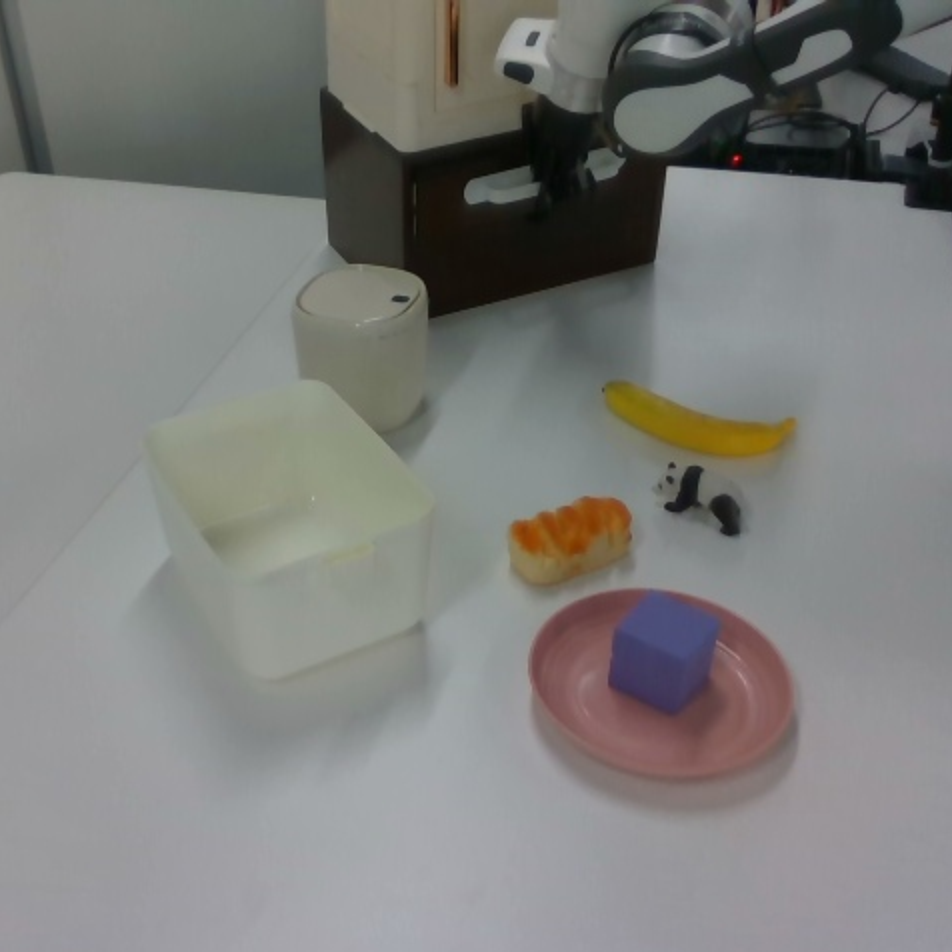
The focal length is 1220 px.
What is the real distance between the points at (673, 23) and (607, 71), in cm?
9.7
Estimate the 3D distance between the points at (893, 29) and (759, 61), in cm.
10.0
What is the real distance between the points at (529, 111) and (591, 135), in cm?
10.2
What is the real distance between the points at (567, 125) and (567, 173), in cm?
10.3
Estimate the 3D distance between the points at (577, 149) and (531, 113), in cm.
9.3
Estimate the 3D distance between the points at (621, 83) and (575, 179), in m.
0.229
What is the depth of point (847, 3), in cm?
94.3
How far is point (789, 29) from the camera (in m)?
0.975
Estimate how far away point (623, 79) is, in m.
1.074
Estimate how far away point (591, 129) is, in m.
1.253
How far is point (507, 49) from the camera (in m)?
1.216
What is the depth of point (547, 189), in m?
1.370
